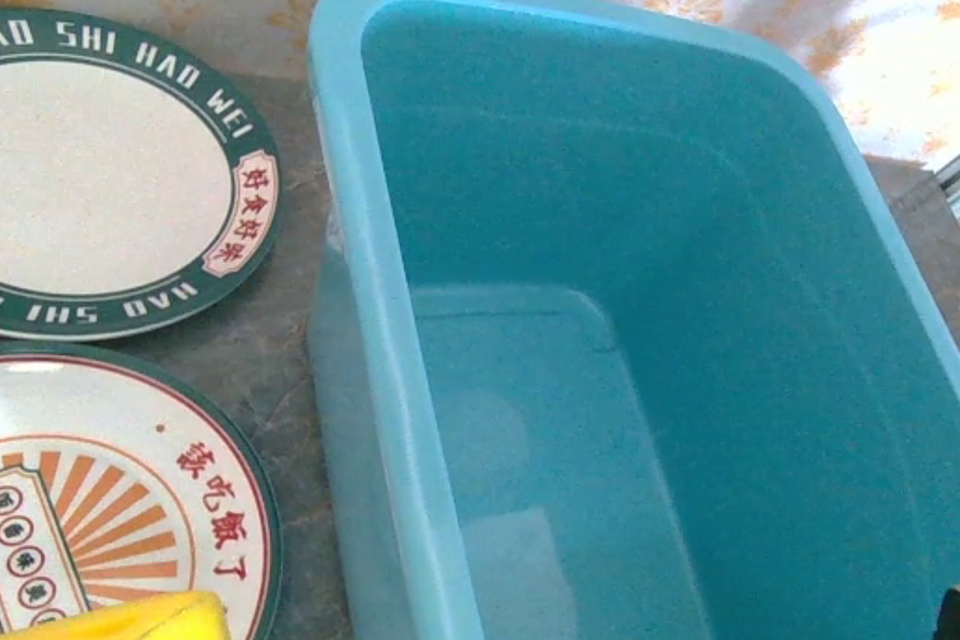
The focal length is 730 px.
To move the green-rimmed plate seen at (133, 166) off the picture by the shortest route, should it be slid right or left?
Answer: left
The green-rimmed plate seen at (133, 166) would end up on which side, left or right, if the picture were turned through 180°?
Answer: right
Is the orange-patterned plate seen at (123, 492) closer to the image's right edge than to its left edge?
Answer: no
